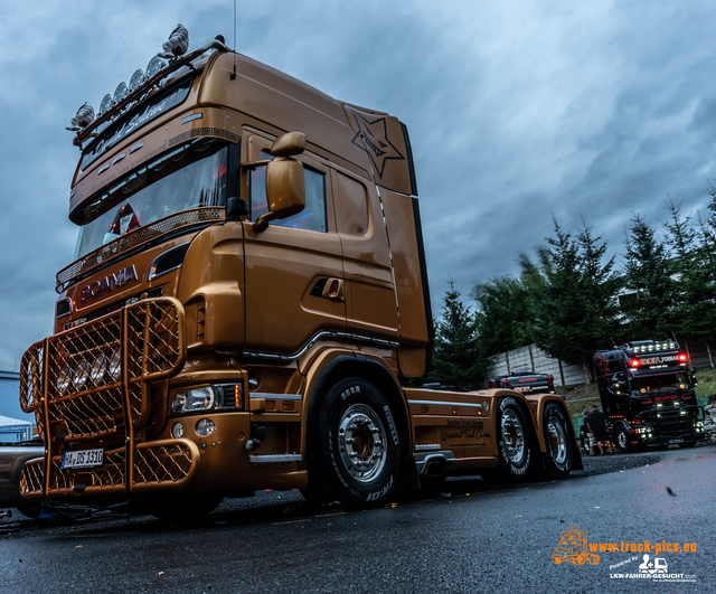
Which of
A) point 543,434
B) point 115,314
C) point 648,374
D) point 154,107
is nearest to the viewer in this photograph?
point 115,314

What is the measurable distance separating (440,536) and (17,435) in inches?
943

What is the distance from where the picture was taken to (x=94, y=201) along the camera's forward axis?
19.0 feet

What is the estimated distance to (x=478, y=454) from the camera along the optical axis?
254 inches

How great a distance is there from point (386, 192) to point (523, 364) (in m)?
24.1

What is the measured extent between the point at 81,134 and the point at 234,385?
385cm

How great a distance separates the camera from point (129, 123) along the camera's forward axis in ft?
18.9

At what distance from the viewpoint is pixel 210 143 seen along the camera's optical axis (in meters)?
4.83

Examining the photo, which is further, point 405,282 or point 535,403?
point 535,403

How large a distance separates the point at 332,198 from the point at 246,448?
8.13ft

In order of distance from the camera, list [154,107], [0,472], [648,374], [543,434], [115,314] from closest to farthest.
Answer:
[115,314], [154,107], [0,472], [543,434], [648,374]

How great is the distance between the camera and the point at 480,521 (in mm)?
3525

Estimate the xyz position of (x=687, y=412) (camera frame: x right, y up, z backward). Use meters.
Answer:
(8.50, -2.97, -15.54)

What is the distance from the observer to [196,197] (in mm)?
4785

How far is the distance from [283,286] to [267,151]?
3.98 feet

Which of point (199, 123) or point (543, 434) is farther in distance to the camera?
point (543, 434)

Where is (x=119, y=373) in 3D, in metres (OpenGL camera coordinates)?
(-1.75, -0.56, -4.41)

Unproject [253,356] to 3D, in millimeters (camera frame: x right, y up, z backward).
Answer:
(-765, -434, -4402)

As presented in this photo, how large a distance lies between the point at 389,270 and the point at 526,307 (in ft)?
112

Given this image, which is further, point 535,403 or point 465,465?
point 535,403

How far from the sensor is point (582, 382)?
26359 mm

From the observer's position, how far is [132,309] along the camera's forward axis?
172 inches

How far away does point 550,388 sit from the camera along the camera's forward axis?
1334cm
